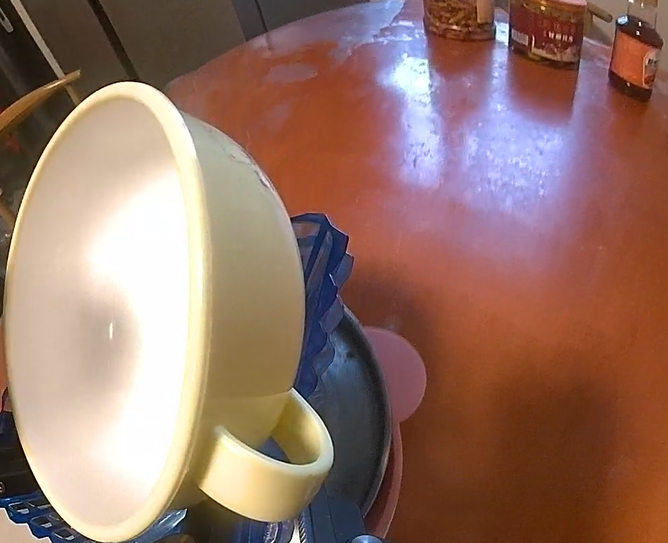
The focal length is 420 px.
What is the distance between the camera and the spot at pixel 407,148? Estimated at 32.3cm.
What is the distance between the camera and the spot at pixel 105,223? Estimated at 11.1cm.
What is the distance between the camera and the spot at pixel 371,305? Estimated at 23.3cm.
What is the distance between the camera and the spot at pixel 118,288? Estimated at 11.3cm.
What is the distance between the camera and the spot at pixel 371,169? Estimated at 30.9cm.
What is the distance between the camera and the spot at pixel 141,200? Estimated at 10.7cm.
